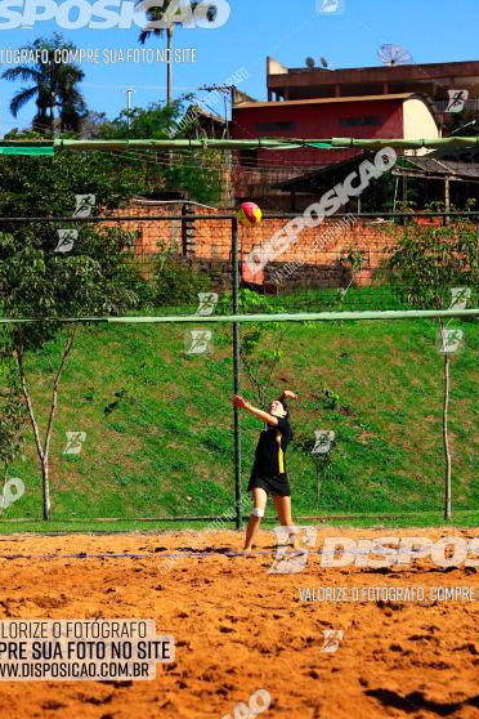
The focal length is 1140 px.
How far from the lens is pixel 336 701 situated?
18.4 ft

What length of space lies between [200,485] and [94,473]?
5.84 feet

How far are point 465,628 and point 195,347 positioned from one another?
1289cm

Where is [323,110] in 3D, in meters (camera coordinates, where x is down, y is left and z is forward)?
(-14.43, -4.89, 66.13)

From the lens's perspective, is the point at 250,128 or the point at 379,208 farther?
the point at 250,128

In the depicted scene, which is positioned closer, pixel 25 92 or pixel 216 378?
pixel 216 378

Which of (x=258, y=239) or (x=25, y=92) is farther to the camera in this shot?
(x=25, y=92)

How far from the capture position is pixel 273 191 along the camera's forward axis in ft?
158

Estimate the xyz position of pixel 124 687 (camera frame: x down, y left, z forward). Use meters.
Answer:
(1.74, 0.61, 6.02)

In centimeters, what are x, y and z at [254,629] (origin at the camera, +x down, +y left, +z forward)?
(178, -10, 747)

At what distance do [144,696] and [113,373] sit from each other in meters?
16.2

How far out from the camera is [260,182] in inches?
1904

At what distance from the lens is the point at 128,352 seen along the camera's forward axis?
2256 centimetres

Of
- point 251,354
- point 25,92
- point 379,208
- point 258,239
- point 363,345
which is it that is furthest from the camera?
point 25,92

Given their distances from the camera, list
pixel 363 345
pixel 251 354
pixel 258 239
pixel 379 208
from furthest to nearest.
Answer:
pixel 379 208 → pixel 258 239 → pixel 363 345 → pixel 251 354

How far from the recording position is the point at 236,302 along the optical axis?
13896 millimetres

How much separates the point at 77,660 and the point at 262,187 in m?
42.2

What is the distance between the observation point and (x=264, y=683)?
603cm

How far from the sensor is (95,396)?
2117 cm

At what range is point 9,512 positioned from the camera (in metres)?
17.9

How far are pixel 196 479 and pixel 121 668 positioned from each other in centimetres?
1277

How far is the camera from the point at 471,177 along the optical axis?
37361 mm

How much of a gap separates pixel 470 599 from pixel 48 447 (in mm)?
10081
